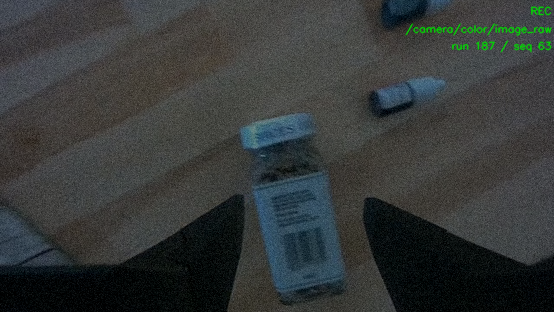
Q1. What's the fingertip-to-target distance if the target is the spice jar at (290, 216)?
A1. My estimate: 4.7 centimeters.

